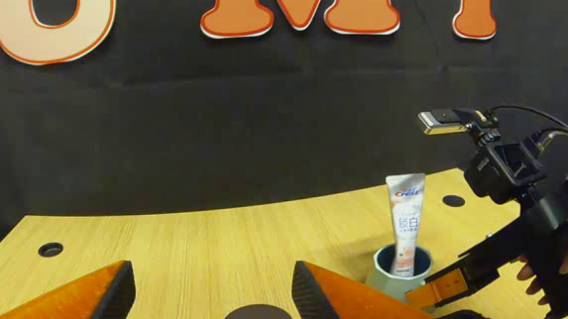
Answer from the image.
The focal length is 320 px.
Which lies at a shorter distance from the camera: pixel <66, 161> or the pale blue cup at <385, 283>?
a) the pale blue cup at <385, 283>
b) pixel <66, 161>
=> a)
What distance is the toothpaste at <404, 222> from the camera at?
a) 15.2 centimeters
b) 24.2 centimeters
c) 38.7 centimeters
d) 9.5 centimeters
=> c)
How far into the scene is pixel <320, 1>, counting from the camera?
a) 80.3 centimeters
b) 52.7 centimeters
=> b)
Could you estimate how far pixel <27, 11> is from the camera?
a) 319.1 centimeters
b) 77.2 centimeters
c) 156.9 centimeters
d) 38.0 centimeters
=> d)
Find the distance between pixel <318, 67> and the camera.
a) 97.2 centimeters
b) 60.0 centimeters
=> b)
Given pixel <417, 84> and pixel <44, 161>, return the one closer to the camera.
a) pixel <44, 161>
b) pixel <417, 84>
=> a)
Please report the distance between the lens and pixel <313, 89>.
a) 62.2 centimeters
b) 110.9 centimeters
=> a)
